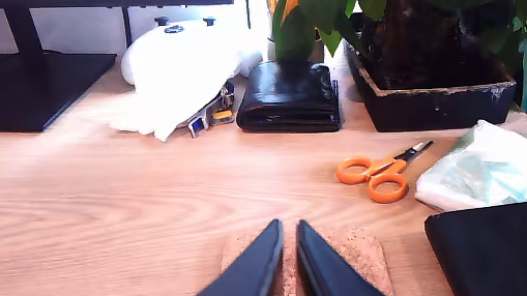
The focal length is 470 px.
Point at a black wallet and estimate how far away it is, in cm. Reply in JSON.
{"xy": [291, 96], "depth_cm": 43.2}
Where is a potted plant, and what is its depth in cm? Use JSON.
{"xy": [425, 75], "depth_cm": 46.5}
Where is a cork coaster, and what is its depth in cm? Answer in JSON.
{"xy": [355, 245], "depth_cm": 29.2}
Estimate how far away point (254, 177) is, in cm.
36.9
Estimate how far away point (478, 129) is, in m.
0.377
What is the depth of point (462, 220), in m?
0.274
